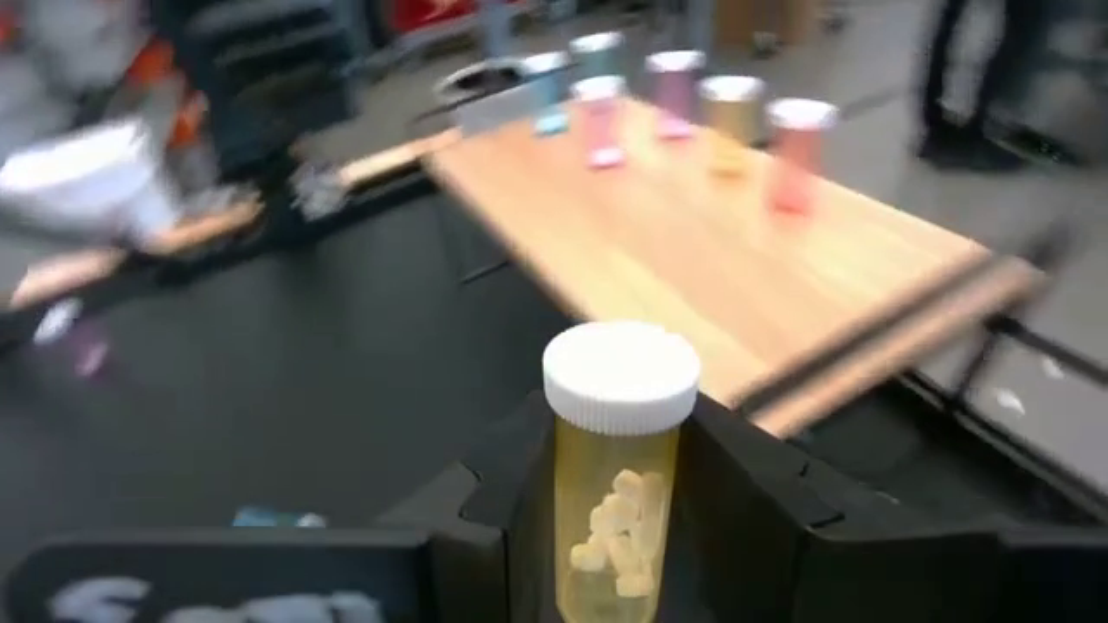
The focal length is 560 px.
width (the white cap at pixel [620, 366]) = 2.5 centimetres.
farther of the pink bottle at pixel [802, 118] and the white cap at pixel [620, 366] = The pink bottle.
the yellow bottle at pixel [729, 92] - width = 3.1 centimetres.
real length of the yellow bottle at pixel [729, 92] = 6.3 centimetres.
